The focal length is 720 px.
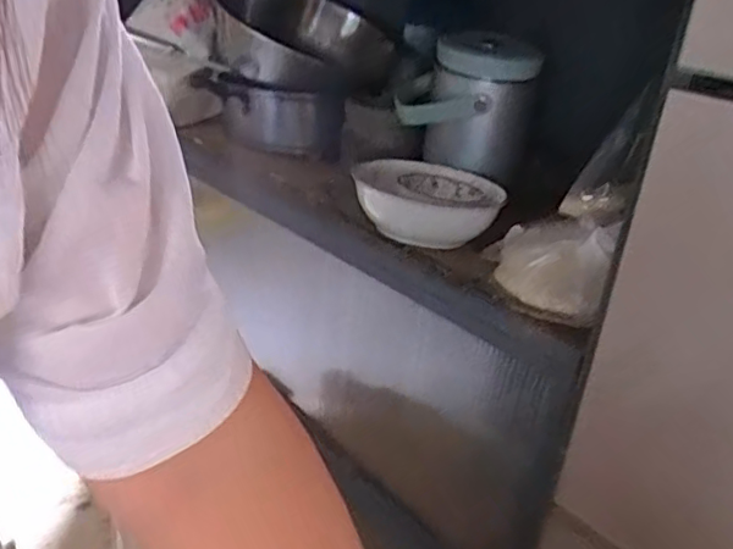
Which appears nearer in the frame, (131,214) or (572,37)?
(131,214)

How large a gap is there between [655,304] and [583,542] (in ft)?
0.717

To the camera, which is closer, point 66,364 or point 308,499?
point 66,364

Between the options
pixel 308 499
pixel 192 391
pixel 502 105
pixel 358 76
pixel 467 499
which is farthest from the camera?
pixel 358 76

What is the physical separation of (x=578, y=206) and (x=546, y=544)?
346 mm

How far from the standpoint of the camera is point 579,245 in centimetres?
68.1

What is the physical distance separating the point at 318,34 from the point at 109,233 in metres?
0.942

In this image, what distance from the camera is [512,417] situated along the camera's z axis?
711 mm

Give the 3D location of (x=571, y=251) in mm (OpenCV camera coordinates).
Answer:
(192, -21, 671)

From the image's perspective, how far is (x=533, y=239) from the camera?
0.731 m

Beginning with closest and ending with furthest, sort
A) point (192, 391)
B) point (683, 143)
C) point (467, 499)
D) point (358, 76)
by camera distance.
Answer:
point (192, 391), point (683, 143), point (467, 499), point (358, 76)

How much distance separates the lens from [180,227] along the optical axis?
25.8cm

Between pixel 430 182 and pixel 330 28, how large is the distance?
1.265 feet

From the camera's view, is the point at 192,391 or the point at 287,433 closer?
the point at 192,391

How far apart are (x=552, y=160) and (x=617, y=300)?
38.9cm

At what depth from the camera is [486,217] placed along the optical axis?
800 millimetres

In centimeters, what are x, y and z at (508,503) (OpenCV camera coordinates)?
(15.6, 25.2, 78.7)

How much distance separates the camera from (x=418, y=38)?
1096 millimetres

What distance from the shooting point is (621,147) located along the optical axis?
0.717m

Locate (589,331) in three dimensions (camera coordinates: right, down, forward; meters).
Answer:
(0.192, 0.049, 0.616)

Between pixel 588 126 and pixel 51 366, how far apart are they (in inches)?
26.44

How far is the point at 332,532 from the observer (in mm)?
297

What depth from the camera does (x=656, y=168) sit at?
43.1 centimetres
